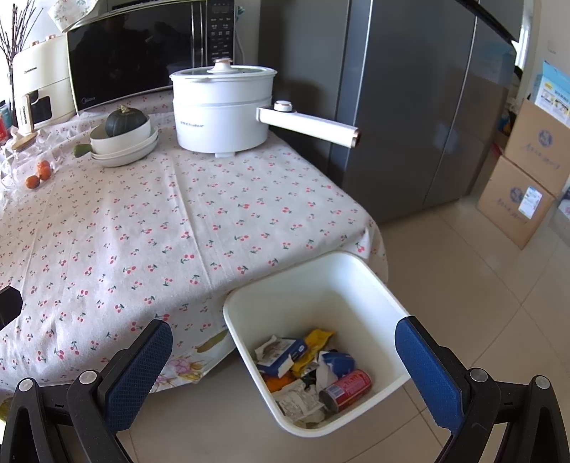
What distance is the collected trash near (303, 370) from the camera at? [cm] Around 44.2 cm
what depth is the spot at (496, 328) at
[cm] Around 59.2 cm
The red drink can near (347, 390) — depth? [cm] Around 38.4 cm
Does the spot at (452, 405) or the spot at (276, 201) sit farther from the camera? The spot at (276, 201)
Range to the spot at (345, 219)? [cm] Around 39.1 cm
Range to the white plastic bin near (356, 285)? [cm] Around 41.3 cm
